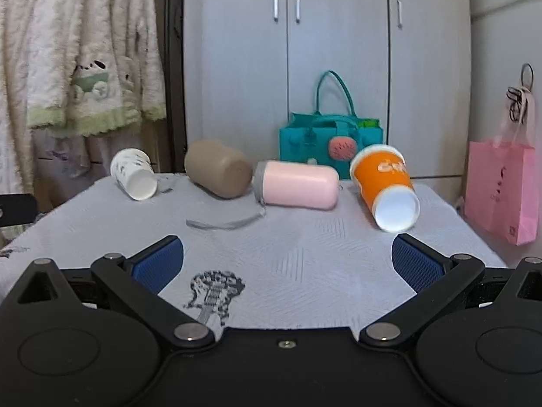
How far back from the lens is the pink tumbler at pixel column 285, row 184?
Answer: About 44.3 cm
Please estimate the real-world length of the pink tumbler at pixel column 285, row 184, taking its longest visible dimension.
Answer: About 11.8 cm
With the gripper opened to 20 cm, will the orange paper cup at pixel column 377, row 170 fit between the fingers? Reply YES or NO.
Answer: YES
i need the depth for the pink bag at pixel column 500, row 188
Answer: About 80.6 cm
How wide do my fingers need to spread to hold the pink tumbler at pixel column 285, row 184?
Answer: About 6.1 cm
